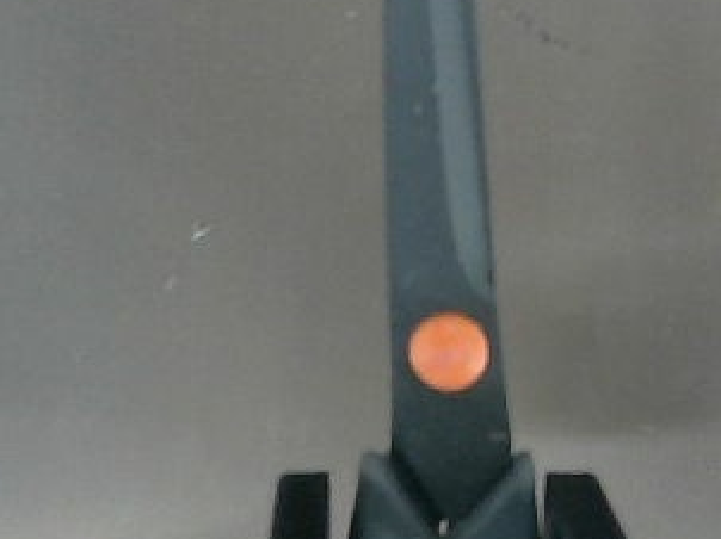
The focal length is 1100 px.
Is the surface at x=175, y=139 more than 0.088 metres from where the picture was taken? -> Yes.
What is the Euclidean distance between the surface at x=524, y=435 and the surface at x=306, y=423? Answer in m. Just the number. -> 0.040
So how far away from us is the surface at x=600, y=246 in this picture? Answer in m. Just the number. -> 0.193
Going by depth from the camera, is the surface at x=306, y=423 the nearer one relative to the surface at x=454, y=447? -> No.
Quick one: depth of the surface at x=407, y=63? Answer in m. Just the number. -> 0.143
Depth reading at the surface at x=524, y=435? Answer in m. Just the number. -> 0.200
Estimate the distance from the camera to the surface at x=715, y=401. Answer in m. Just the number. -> 0.196
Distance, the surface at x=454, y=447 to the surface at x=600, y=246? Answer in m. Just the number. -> 0.064
